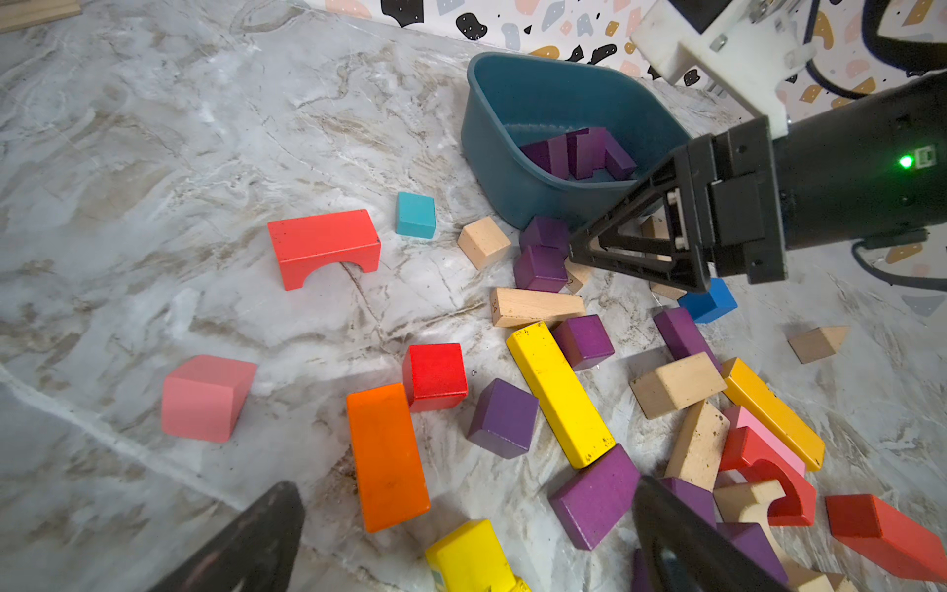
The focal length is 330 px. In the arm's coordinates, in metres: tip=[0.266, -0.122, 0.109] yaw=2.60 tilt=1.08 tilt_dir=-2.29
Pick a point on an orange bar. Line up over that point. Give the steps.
Orange bar: pixel (387, 456)
Spot straight below the gripper: (423, 507)
Gap right in the picture ≈ -0.019 m
Gap up in the picture ≈ 0.019 m
Picture right, in the arm's axes = (cos(yaw), sin(yaw)) = (cos(2.60), sin(2.60)) = (-0.857, 0.516)
Picture up, in the arm's axes = (-sin(yaw), cos(yaw)) = (-0.516, -0.857)
Move = gap right × picture right + gap up × picture up = -0.019 × (-0.857, 0.516) + 0.019 × (-0.516, -0.857) = (0.006, -0.026) m
Goal = tip + move = (0.266, -0.122) + (0.006, -0.026) = (0.272, -0.148) m
Distance to move = √(0.006² + (-0.026)²) = 0.027 m
Lined up before the move (within 0.02 m)? 0.027 ≥ 0.02, so no
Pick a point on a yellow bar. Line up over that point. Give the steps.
Yellow bar: pixel (559, 394)
Spot straight below the gripper: (423, 507)
Gap right in the picture ≈ 0.086 m
Gap up in the picture ≈ 0.060 m
Picture right, in the arm's axes = (cos(yaw), sin(yaw)) = (cos(2.60), sin(2.60)) = (-0.857, 0.516)
Picture up, in the arm's axes = (-sin(yaw), cos(yaw)) = (-0.516, -0.857)
Move = gap right × picture right + gap up × picture up = 0.086 × (-0.857, 0.516) + 0.060 × (-0.516, -0.857) = (-0.105, -0.007) m
Goal = tip + move = (0.266, -0.122) + (-0.105, -0.007) = (0.161, -0.129) m
Distance to move = √((-0.105)² + (-0.007)²) = 0.105 m
Lined up before the move (within 0.02 m)? 0.105 ≥ 0.02, so no
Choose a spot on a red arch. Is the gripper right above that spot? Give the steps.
Red arch: pixel (322, 246)
Spot straight below the gripper: (423, 507)
Gap right in the picture ≈ -0.070 m
Gap up in the picture ≈ 0.122 m
Picture right, in the arm's axes = (cos(yaw), sin(yaw)) = (cos(2.60), sin(2.60)) = (-0.857, 0.516)
Picture up, in the arm's axes = (-sin(yaw), cos(yaw)) = (-0.516, -0.857)
Move = gap right × picture right + gap up × picture up = -0.070 × (-0.857, 0.516) + 0.122 × (-0.516, -0.857) = (-0.003, -0.141) m
Goal = tip + move = (0.266, -0.122) + (-0.003, -0.141) = (0.263, -0.263) m
Distance to move = √((-0.003)² + (-0.141)²) = 0.141 m
Lined up (within 0.02 m)? 0.141 ≥ 0.02, so no
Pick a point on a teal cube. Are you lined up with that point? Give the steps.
Teal cube: pixel (416, 215)
Spot straight below the gripper: (423, 507)
Gap right in the picture ≈ -0.018 m
Gap up in the picture ≈ 0.175 m
Picture right, in the arm's axes = (cos(yaw), sin(yaw)) = (cos(2.60), sin(2.60)) = (-0.857, 0.516)
Picture up, in the arm's axes = (-sin(yaw), cos(yaw)) = (-0.516, -0.857)
Move = gap right × picture right + gap up × picture up = -0.018 × (-0.857, 0.516) + 0.175 × (-0.516, -0.857) = (-0.075, -0.159) m
Goal = tip + move = (0.266, -0.122) + (-0.075, -0.159) = (0.191, -0.281) m
Distance to move = √((-0.075)² + (-0.159)²) = 0.176 m
Lined up (within 0.02 m)? 0.176 ≥ 0.02, so no
